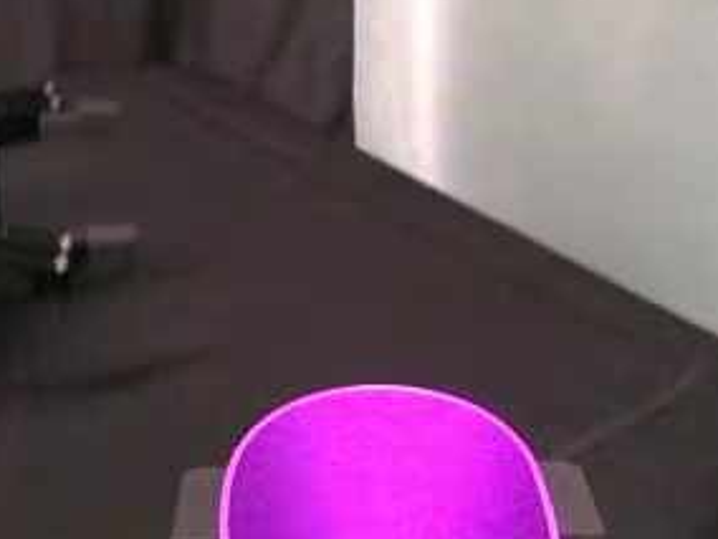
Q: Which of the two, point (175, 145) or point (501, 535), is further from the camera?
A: point (175, 145)
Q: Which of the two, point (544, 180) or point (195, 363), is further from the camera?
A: point (544, 180)
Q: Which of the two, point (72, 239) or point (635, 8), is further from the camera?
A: point (635, 8)
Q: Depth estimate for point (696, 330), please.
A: 504 millimeters
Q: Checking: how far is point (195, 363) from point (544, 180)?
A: 590 millimeters
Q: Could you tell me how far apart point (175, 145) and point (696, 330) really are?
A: 385 millimeters
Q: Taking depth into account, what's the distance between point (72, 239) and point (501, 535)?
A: 252 millimeters
